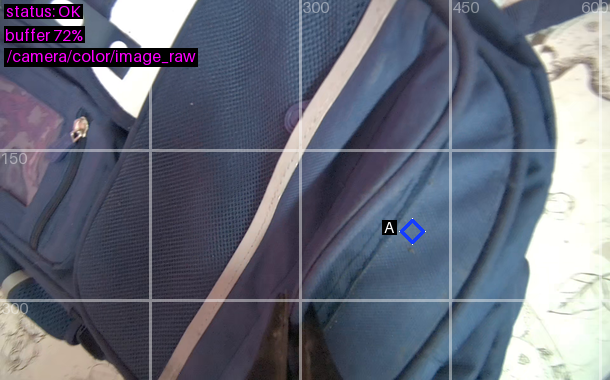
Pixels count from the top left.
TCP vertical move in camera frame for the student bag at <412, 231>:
up
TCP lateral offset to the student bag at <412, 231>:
4.5 centimetres to the right
